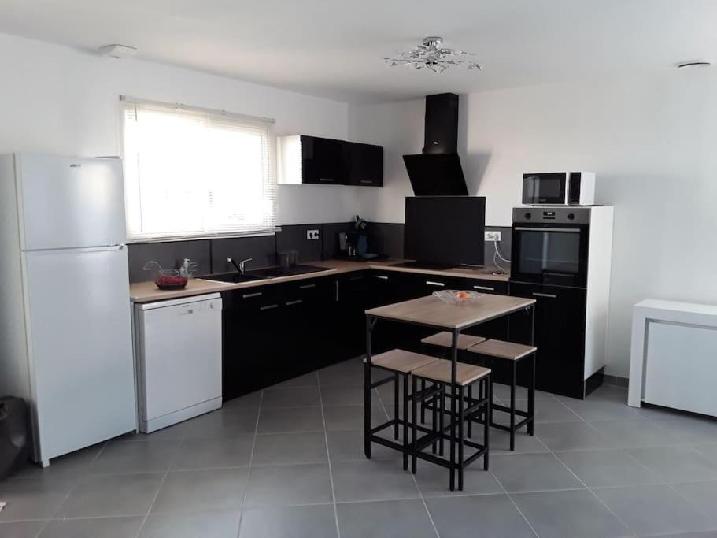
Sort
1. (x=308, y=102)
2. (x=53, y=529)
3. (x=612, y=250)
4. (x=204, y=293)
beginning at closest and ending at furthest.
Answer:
(x=53, y=529)
(x=204, y=293)
(x=612, y=250)
(x=308, y=102)

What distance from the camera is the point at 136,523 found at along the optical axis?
2674 mm

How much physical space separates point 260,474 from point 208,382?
3.47 ft

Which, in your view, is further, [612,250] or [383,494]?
[612,250]

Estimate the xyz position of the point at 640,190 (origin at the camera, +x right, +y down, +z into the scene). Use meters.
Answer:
(2.25, -0.63, 4.48)

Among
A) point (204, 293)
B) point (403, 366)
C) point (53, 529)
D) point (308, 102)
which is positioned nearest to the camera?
point (53, 529)

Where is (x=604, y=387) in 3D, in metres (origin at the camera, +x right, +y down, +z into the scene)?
(2.06, 0.99, 4.69)

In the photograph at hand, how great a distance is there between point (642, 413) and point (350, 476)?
7.65 feet

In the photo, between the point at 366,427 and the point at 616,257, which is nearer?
the point at 366,427

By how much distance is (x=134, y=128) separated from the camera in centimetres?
405

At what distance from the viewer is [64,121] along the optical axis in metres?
3.69

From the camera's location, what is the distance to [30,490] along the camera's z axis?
2979 mm

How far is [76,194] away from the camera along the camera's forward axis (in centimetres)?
323

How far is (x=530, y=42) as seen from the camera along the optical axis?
3.53 metres

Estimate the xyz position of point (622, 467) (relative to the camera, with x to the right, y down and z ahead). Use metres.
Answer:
(1.53, 1.15, 3.25)

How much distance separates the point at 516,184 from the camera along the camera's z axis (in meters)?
5.08

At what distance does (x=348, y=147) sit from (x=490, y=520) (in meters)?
3.79

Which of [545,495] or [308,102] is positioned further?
[308,102]

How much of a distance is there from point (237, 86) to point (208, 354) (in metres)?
2.30

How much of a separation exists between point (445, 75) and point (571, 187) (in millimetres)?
1315

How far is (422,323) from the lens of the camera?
300cm

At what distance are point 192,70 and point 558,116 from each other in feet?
10.0

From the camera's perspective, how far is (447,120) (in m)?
5.21
